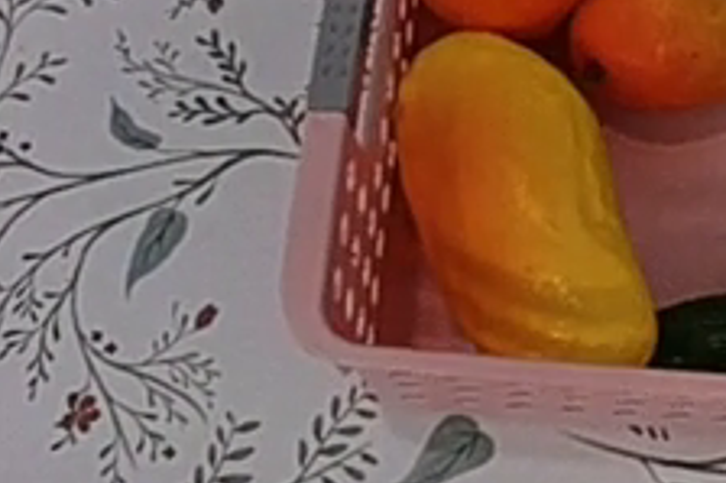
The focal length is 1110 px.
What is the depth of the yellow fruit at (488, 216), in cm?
30.9
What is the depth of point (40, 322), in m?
0.341
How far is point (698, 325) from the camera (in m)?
0.305
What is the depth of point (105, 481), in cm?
32.4
